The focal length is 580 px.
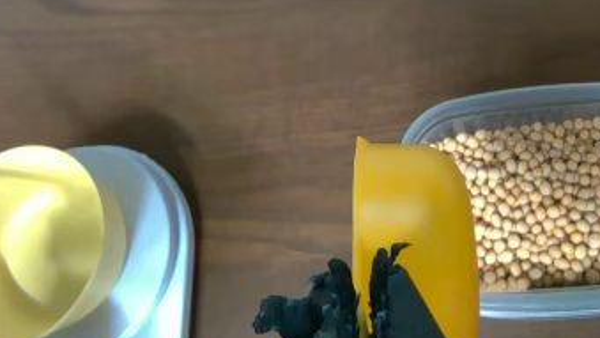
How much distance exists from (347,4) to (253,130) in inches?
4.77

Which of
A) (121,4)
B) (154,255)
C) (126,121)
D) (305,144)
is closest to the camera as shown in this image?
(154,255)

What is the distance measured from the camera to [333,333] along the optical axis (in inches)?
3.15

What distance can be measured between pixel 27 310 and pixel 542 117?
340 millimetres

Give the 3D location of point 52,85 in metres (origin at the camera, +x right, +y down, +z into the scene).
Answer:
(-0.204, -0.070, 0.487)

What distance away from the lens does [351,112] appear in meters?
0.411

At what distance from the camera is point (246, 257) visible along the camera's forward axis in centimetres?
40.4

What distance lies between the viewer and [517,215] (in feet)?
1.012

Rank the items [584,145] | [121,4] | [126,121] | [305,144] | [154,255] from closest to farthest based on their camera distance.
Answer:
1. [584,145]
2. [154,255]
3. [305,144]
4. [126,121]
5. [121,4]

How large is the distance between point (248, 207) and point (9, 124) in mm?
224

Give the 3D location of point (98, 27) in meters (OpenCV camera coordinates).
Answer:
(-0.170, -0.121, 0.492)

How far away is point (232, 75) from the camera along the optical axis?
0.444m

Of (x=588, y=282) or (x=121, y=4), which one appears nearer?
(x=588, y=282)

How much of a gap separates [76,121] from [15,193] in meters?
0.090

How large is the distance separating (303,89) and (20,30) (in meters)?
0.270

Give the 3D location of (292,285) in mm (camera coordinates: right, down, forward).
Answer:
(-4, 76, 391)

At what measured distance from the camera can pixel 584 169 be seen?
0.308 m

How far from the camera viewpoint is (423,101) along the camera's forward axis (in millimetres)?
399

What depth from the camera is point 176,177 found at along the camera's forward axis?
433mm

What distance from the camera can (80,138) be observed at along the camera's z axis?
1.528 feet

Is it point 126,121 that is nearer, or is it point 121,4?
point 126,121

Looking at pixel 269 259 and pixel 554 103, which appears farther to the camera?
pixel 269 259

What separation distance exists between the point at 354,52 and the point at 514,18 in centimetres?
11.9
